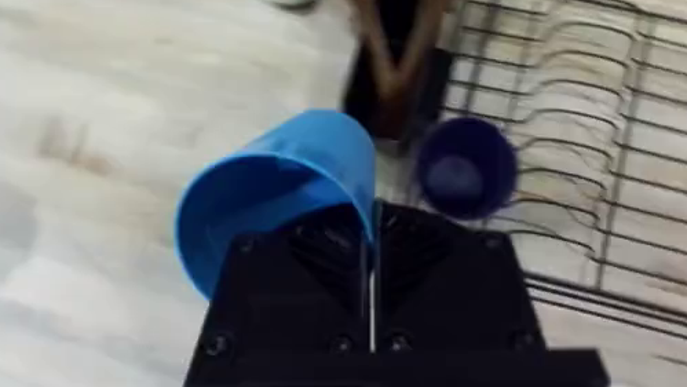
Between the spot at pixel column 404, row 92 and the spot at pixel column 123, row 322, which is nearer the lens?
Between the spot at pixel column 123, row 322 and the spot at pixel column 404, row 92, the lens is nearest to the spot at pixel column 404, row 92.
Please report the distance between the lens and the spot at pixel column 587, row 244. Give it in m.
From where the picture was taken, the spot at pixel column 587, row 244 is about 0.466 m away.
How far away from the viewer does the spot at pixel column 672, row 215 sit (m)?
The distance from the camera to the spot at pixel column 672, row 215 is 0.461 m.
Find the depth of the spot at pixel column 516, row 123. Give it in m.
Looking through the camera, the spot at pixel column 516, row 123 is about 0.480 m away.
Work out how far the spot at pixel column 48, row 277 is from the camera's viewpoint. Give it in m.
The camera is separated from the spot at pixel column 48, row 277 by 0.509 m.
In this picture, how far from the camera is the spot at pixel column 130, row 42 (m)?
The distance from the camera to the spot at pixel column 130, row 42 comes out to 0.523 m.
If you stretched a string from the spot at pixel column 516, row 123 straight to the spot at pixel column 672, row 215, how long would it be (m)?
From the spot at pixel column 516, row 123 to the spot at pixel column 672, row 215 it is 0.167 m.
